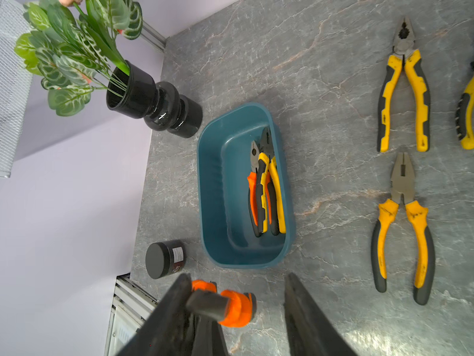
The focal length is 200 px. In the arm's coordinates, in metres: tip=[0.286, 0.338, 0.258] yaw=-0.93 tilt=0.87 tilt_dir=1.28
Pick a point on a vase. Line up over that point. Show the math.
Vase: pixel (162, 114)
Where the gripper would land: (236, 286)
Offset right in the image ≈ -0.291 m
Offset up in the image ≈ 0.226 m
Image right, in the arm's axes = (cos(yaw), sin(yaw)) = (cos(-0.93), sin(-0.93)) = (0.598, -0.802)
Image up, in the arm's axes = (-sin(yaw), cos(yaw)) = (0.802, 0.598)
Move = offset right × image right + offset up × image up = -0.291 × (0.598, -0.802) + 0.226 × (0.802, 0.598) = (0.007, 0.369) m
Goal = tip + move = (0.286, 0.338) + (0.007, 0.369) = (0.293, 0.707) m
Length of the move = √(0.007² + 0.369²) = 0.369 m
Already lined up (within 0.02 m)? 0.369 ≥ 0.02, so no
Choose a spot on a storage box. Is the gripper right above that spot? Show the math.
Storage box: pixel (211, 190)
Where the gripper would land: (236, 286)
Offset right in the image ≈ -0.200 m
Offset up in the image ≈ 0.076 m
Image right, in the arm's axes = (cos(yaw), sin(yaw)) = (cos(-0.93), sin(-0.93)) = (0.598, -0.802)
Image up, in the arm's axes = (-sin(yaw), cos(yaw)) = (0.802, 0.598)
Move = offset right × image right + offset up × image up = -0.200 × (0.598, -0.802) + 0.076 × (0.802, 0.598) = (-0.059, 0.206) m
Goal = tip + move = (0.286, 0.338) + (-0.059, 0.206) = (0.227, 0.544) m
Length of the move = √((-0.059)² + 0.206²) = 0.214 m
Lined up (within 0.02 m)? 0.214 ≥ 0.02, so no
